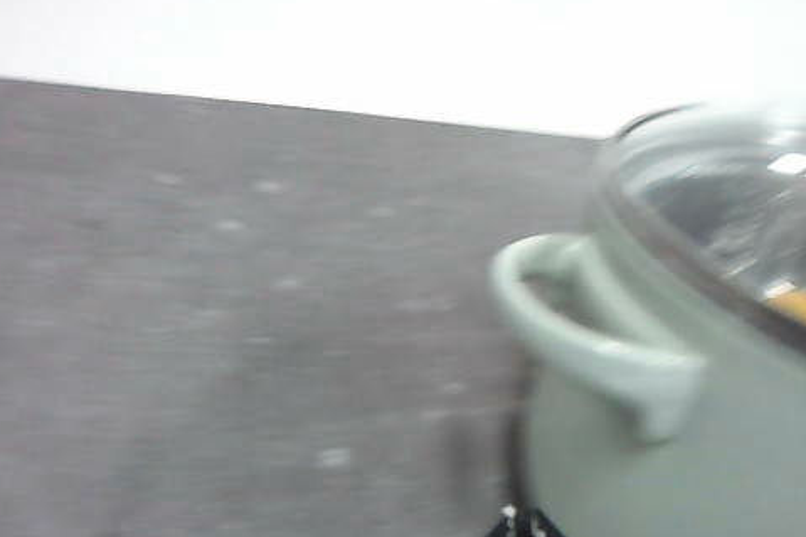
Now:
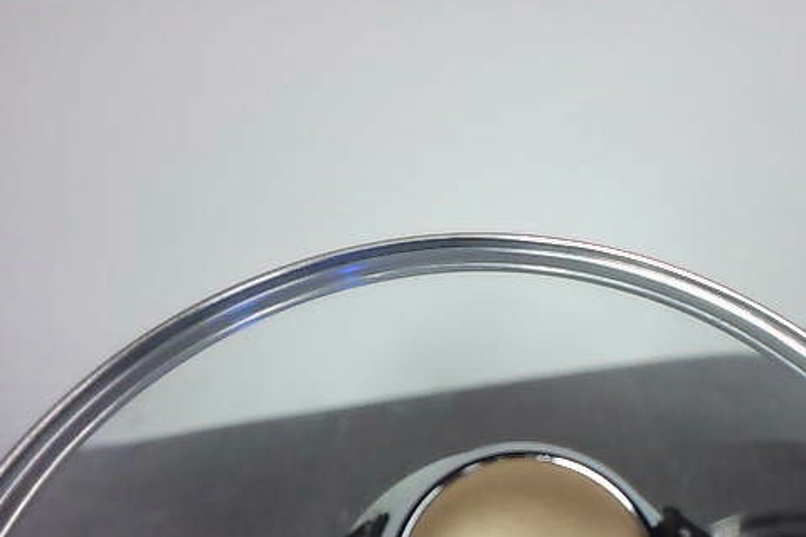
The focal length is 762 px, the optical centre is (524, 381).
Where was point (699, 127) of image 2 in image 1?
out of view
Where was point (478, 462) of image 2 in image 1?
moved
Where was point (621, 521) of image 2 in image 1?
moved
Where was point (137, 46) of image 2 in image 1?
out of view
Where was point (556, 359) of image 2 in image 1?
[485, 109]
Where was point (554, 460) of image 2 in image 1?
moved
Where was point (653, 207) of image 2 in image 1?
out of view
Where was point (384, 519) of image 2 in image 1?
on the gripper
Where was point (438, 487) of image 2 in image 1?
moved
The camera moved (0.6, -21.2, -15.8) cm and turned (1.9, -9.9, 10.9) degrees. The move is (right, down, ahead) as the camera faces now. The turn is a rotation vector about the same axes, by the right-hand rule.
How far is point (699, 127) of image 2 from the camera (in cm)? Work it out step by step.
Same point in image 1: out of view, so can't triangulate
Depth ≈ 78.3 cm
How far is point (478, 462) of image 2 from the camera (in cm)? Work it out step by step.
Same point in image 1: it moved, so can't triangulate
Depth ≈ 11.2 cm
